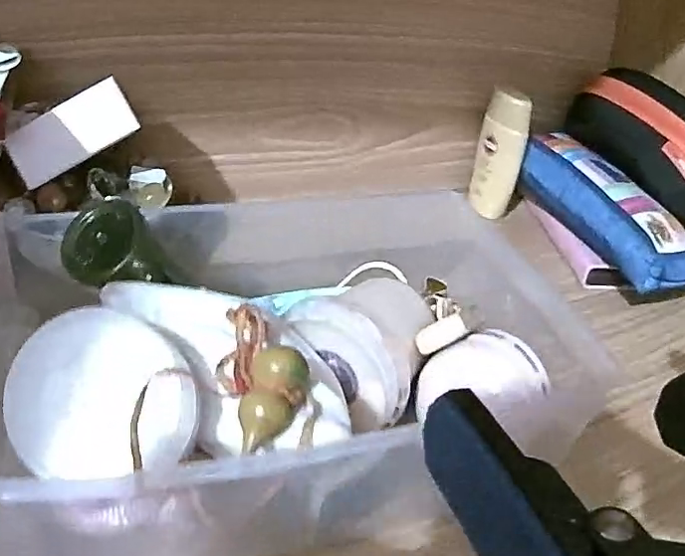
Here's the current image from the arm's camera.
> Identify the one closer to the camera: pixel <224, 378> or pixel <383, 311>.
pixel <224, 378>
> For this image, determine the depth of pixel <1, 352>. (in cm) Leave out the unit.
20.7
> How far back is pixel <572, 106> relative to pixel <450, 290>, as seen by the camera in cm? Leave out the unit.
12.3
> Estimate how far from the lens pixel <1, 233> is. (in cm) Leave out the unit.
24.4
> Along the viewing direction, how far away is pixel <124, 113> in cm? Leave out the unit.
30.3
